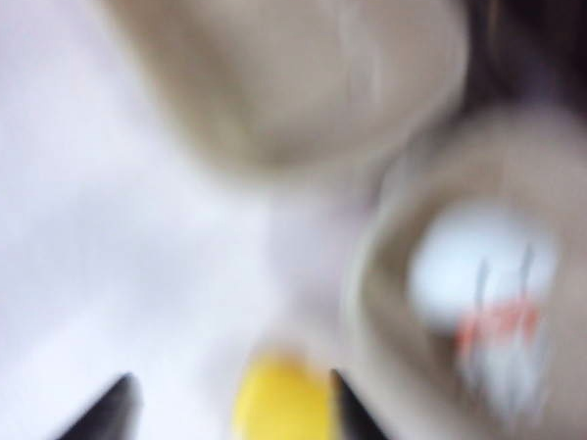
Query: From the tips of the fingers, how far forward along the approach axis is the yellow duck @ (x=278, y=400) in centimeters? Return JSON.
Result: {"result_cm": 5.2}
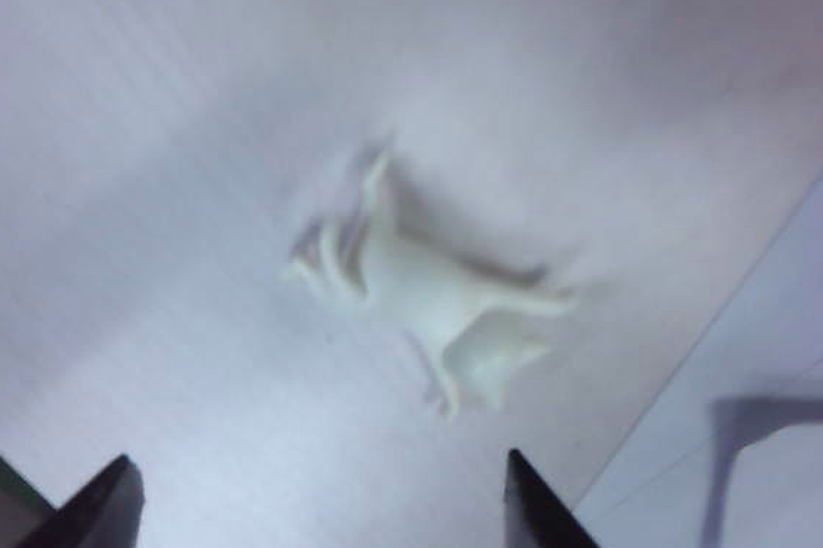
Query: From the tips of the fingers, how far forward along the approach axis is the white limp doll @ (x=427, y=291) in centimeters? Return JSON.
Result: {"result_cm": 6.2}
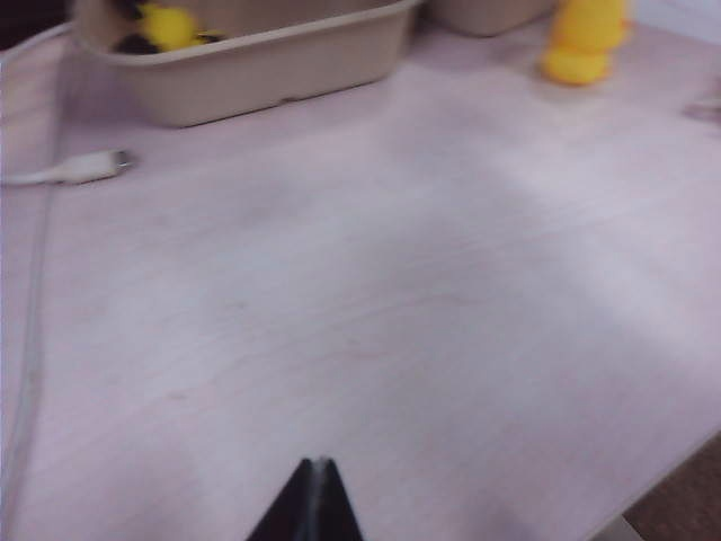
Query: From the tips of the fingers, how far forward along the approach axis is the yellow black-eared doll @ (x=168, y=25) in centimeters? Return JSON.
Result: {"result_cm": 24.6}
